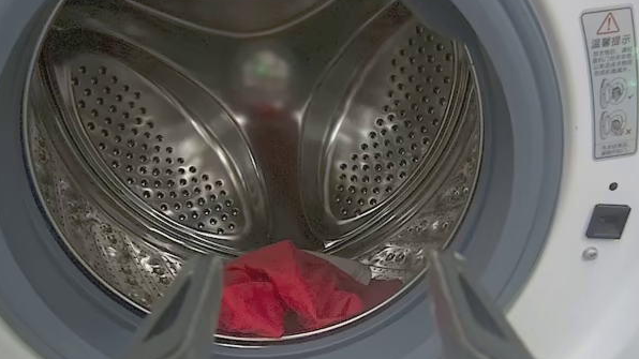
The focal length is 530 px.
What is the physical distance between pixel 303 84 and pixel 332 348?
0.356 m

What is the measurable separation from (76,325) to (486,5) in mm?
301

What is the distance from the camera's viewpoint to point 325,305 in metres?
0.475

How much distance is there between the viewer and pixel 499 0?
0.264 meters

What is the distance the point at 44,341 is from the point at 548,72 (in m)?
0.330

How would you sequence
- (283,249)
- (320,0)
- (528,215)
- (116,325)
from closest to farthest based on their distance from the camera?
1. (528,215)
2. (116,325)
3. (283,249)
4. (320,0)

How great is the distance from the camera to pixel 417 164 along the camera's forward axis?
709 mm

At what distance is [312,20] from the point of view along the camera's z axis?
63.4 centimetres

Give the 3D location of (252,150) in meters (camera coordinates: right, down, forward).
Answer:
(-0.085, -0.035, 0.680)

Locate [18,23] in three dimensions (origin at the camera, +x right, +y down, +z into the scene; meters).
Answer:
(-0.140, -0.072, 0.257)

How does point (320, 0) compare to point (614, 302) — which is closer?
point (614, 302)

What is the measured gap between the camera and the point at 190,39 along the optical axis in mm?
628

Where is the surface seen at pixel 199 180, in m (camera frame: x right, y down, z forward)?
(-0.157, 0.003, 0.703)

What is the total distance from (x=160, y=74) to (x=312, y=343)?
15.02 inches

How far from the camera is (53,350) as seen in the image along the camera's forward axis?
323 millimetres

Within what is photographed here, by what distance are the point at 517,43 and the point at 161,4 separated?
460mm

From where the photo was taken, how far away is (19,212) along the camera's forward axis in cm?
32.8

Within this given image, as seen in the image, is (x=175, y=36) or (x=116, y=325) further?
(x=175, y=36)

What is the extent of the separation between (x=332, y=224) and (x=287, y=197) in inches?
2.87

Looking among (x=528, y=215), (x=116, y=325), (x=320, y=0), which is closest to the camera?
(x=528, y=215)

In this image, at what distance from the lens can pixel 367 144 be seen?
27.34 inches

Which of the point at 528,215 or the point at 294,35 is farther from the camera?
the point at 294,35

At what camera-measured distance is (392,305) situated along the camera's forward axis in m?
0.408
